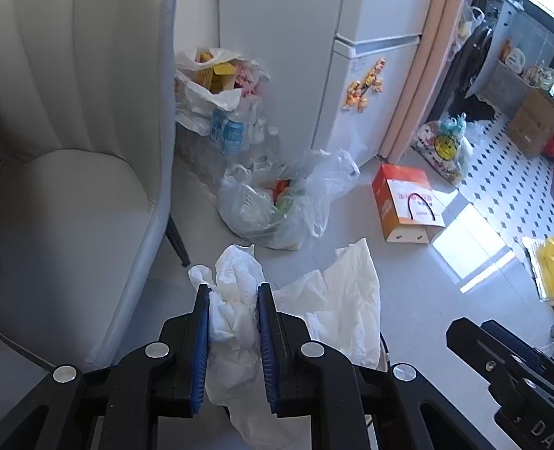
Question: ok so the grey upholstered chair near (69, 138) and pixel (463, 353), which one is further away from the camera in this shot
Answer in JSON.
Answer: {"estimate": "grey upholstered chair near (69, 138)"}

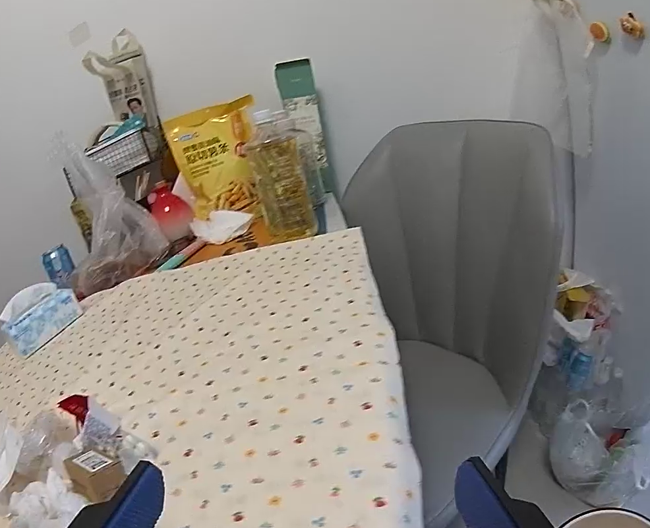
Question: ok so pixel (560, 499) and pixel (637, 453), which one is further away from the camera in this shot
Answer in JSON.
Answer: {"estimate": "pixel (560, 499)"}

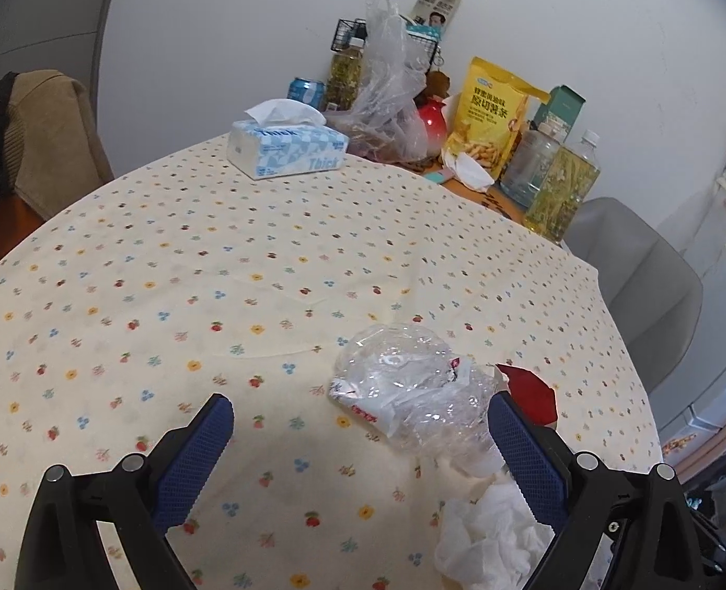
Question: ok so pixel (538, 476) and pixel (243, 515), which one is further away from the camera in this shot
Answer in JSON.
Answer: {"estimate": "pixel (243, 515)"}

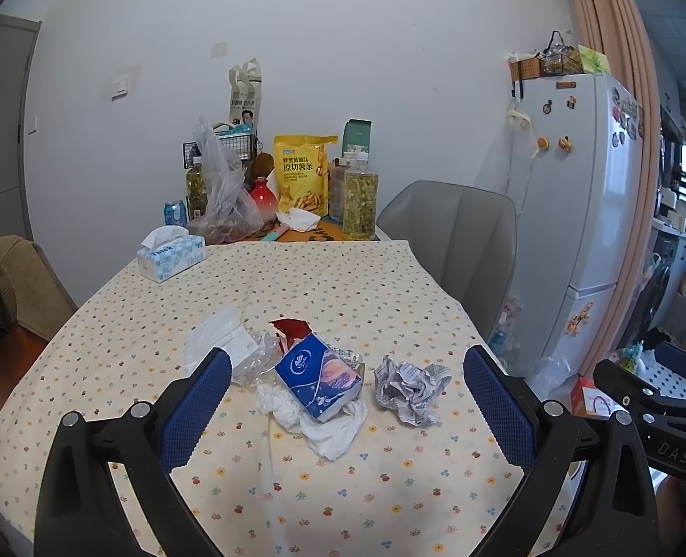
Question: ok so the crumpled white tissue near (327, 426) and the red wrapper near (292, 330), which one is further away from the camera in this shot
Answer in JSON.
Answer: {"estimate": "red wrapper"}

